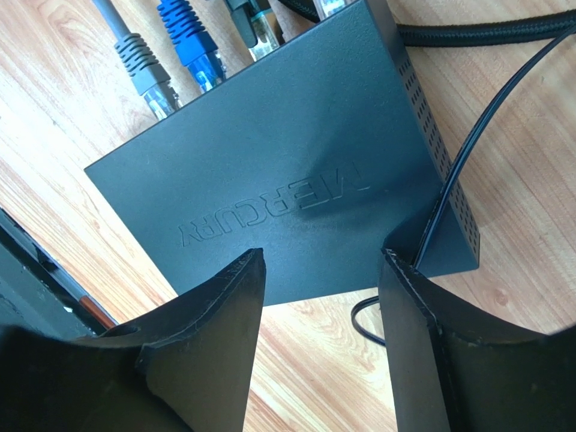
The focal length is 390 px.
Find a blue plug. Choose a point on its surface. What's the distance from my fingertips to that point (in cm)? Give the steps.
Where the fingertips would meet: at (319, 259), depth ~ 14.9 cm
Blue plug: at (191, 39), depth ~ 14.0 cm
Ahead = object depth - fingertip depth = 14.0 - 14.9 = -0.9 cm
Right of the fingertips ~ -4.7 cm
Down from the fingertips ~ -8.1 cm
Distance = sqrt(ahead**2 + right**2 + down**2) = sqrt((-0.9)**2 + (-4.7)**2 + (-8.1)**2) = 9.4 cm
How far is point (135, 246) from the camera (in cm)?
25.2
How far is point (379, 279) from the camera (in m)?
0.142
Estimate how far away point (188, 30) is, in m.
0.139
